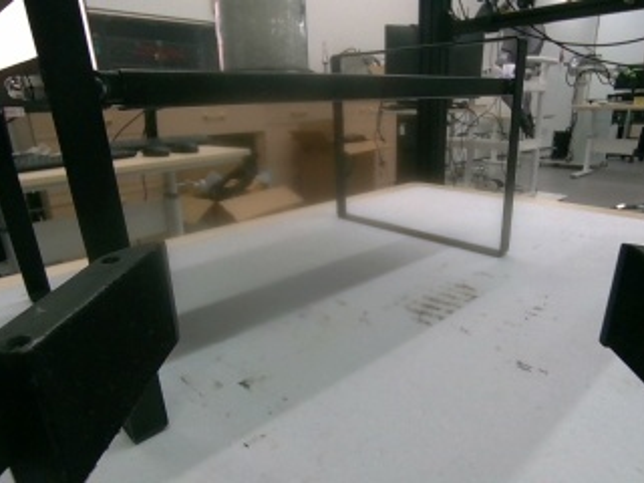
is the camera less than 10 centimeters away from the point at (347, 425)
Nope

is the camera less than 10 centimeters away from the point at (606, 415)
Nope

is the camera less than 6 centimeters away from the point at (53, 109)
Nope

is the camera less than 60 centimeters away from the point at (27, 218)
Yep

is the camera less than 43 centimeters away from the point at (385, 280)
Yep

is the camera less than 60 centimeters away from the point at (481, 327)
Yep

